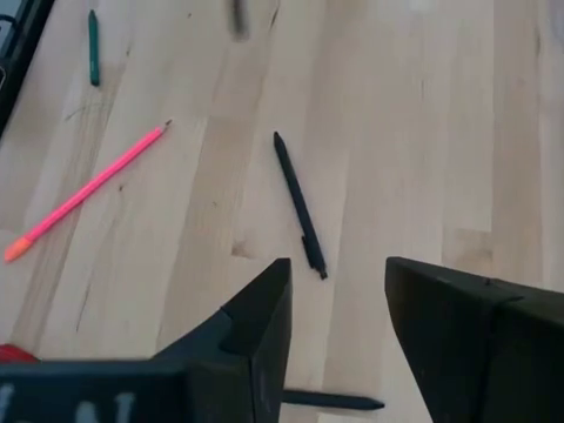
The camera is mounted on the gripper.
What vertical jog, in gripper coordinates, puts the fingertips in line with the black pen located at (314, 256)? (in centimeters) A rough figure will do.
10 down
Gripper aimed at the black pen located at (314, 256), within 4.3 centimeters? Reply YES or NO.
NO
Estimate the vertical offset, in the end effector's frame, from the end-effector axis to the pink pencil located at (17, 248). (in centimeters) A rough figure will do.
9 down
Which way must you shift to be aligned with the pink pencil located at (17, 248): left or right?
left
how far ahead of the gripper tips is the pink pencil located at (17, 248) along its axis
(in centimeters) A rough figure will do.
20
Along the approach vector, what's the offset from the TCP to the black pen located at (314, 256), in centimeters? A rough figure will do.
21
